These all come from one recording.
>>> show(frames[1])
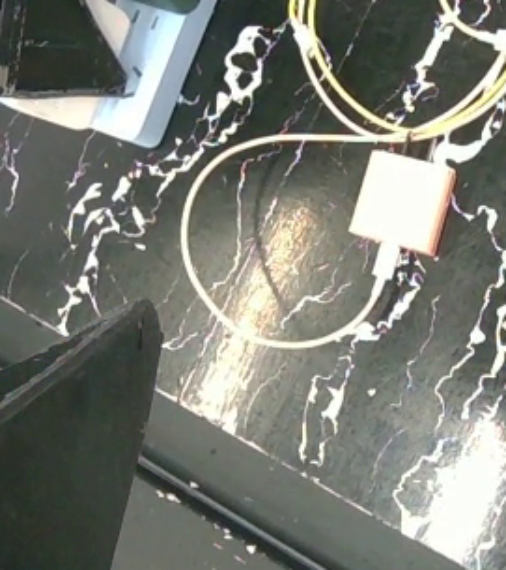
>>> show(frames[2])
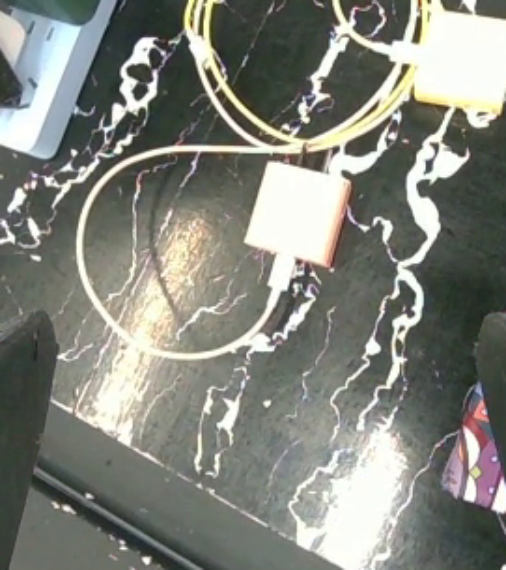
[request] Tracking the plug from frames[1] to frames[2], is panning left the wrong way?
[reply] no
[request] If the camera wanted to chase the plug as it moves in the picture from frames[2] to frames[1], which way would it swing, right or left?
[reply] right
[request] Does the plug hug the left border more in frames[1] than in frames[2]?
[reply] no
